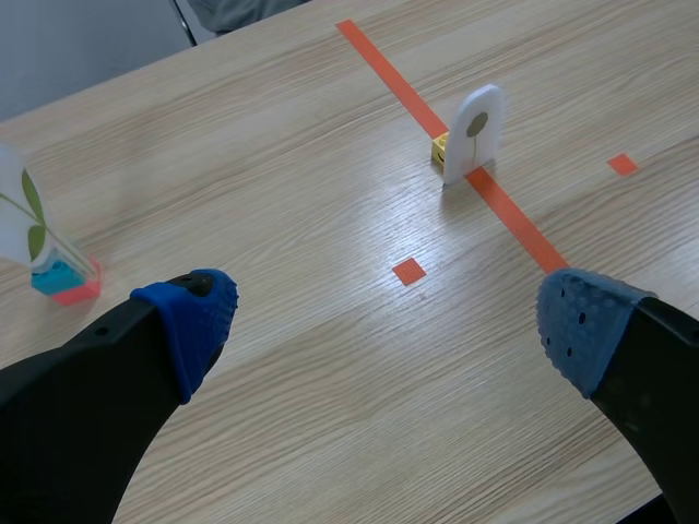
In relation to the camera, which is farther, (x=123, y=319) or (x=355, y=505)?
(x=355, y=505)

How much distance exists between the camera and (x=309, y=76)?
461 millimetres

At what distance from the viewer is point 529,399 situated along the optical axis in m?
0.295

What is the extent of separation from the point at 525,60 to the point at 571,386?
333mm

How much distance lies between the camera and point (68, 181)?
42.6 cm

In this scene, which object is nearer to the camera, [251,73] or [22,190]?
[22,190]

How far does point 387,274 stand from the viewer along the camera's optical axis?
34.7cm

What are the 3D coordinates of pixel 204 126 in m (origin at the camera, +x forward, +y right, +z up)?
(0.443, -0.154, 0.150)

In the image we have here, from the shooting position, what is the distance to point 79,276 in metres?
0.338

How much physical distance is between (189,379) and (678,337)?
0.096 meters

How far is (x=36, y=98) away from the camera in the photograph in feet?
2.312

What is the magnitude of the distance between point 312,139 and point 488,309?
0.233m

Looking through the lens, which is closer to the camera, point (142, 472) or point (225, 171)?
point (142, 472)

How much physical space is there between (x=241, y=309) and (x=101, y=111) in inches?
12.06

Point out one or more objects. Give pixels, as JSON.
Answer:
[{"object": "yellow block", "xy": [439, 146]}]

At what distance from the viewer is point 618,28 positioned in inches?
17.64

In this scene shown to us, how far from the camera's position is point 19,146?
1.497 feet

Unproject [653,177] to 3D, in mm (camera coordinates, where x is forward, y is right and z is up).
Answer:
(365, 258, 80)
